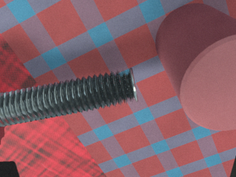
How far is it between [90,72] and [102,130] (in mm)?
47

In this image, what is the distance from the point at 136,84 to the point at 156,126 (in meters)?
0.039

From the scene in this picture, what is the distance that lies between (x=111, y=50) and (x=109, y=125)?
0.057 meters

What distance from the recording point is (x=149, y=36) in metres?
0.143

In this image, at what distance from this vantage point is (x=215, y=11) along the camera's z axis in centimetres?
11.4

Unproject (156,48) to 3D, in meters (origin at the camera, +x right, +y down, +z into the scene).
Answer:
(0.023, -0.024, 0.143)

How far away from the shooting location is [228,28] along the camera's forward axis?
0.289 feet

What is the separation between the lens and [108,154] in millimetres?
187

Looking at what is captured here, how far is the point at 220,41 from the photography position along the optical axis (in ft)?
0.270

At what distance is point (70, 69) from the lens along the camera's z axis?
15.2 cm

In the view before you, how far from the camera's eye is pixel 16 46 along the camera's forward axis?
0.144 metres

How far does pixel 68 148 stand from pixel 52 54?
0.076m

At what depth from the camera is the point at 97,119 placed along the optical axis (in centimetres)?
17.1

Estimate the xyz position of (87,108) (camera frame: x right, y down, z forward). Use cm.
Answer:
(-1.7, 1.1, 13.1)

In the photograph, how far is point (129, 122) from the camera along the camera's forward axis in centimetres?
17.3

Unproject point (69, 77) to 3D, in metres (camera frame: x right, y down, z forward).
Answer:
(-0.031, -0.007, 0.154)
